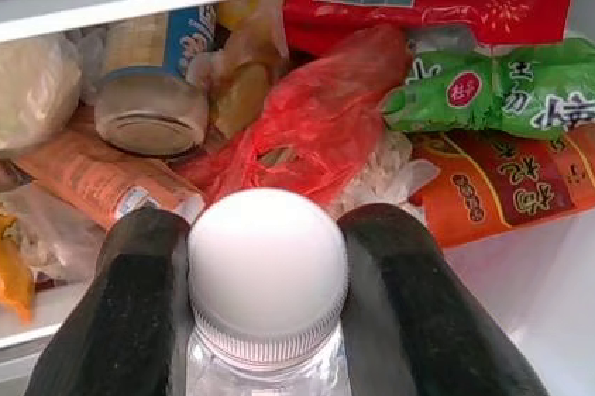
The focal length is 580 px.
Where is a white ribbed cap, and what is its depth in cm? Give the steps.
Pixel: (267, 252)
Edges: (265, 189), (271, 365)
Size in the image = sqrt((271 - 265)^2 + (365 - 189)^2) = 176 px
True size ≈ 2.8 cm
Distance from the camera = focal length * true size / size in the image = 580 * 2.8 / 176 = 9.2 cm
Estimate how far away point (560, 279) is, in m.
0.539
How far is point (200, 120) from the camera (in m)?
0.386
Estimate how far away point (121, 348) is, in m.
0.062
